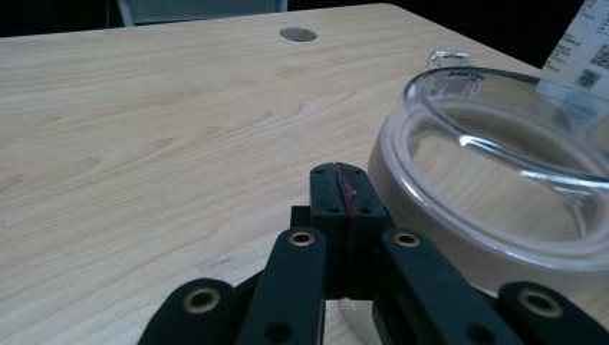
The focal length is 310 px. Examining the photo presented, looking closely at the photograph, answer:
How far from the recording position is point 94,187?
19.4cm

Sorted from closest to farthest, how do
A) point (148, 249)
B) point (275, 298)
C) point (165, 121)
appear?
point (275, 298)
point (148, 249)
point (165, 121)

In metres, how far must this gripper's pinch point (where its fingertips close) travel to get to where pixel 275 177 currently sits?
0.107

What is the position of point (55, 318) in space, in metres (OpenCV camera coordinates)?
(-0.112, 0.065, 0.138)

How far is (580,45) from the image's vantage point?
0.249 m

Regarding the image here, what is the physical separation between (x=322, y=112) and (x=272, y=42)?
0.159 meters

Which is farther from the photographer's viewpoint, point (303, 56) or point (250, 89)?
point (303, 56)

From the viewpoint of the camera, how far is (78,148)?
0.711 ft

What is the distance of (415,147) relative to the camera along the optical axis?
141mm

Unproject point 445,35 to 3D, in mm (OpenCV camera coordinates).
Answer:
(214, -209, 471)

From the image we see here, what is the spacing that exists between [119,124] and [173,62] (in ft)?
0.365

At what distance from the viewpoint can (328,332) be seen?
146 millimetres

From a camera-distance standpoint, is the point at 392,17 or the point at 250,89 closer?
the point at 250,89

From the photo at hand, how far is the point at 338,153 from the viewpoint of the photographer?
24.2 centimetres

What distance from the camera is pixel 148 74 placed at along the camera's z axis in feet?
0.980

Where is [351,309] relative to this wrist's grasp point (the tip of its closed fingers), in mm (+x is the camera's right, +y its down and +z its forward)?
(13, 59, 38)

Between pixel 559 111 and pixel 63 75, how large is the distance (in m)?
0.380

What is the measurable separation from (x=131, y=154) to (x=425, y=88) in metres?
0.197

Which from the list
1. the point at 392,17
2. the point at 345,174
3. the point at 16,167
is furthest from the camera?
the point at 392,17

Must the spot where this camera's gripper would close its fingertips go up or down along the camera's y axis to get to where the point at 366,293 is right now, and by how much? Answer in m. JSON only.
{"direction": "down", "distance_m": 0.025}

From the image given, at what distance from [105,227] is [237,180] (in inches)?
3.16

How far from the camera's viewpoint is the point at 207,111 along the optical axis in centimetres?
26.5

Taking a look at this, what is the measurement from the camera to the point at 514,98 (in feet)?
0.575

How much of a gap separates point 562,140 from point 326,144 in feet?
0.477

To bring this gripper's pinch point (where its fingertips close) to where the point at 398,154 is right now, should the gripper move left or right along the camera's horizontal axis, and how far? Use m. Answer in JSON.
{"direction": "right", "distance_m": 0.030}

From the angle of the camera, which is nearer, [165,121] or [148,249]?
[148,249]

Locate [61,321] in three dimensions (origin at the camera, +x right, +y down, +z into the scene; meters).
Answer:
(-0.109, 0.066, 0.138)
